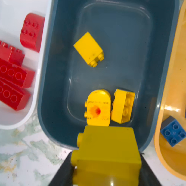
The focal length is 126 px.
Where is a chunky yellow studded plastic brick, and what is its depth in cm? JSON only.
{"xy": [106, 144], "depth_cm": 8.7}
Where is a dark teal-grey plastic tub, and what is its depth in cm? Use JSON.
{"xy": [57, 74], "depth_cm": 20.6}
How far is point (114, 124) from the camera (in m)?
0.23
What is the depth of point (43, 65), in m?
0.18
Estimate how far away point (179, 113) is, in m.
0.22
